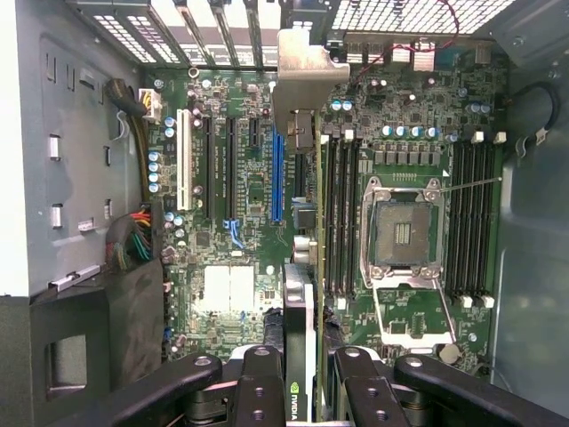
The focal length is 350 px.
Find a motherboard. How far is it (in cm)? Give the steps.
Location: (407, 137)
Opposite edges: (153, 197), (497, 211)
Span in the image = sqrt((497 - 153)**2 + (211 - 197)**2) = 344 px
Actual span ~ 31.4 cm
Distance = focal length * actual span / span in the image = 350 * 31.4 / 344 = 31.9 cm
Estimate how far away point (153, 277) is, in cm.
27.7
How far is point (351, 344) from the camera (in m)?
0.331
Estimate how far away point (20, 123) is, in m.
0.168
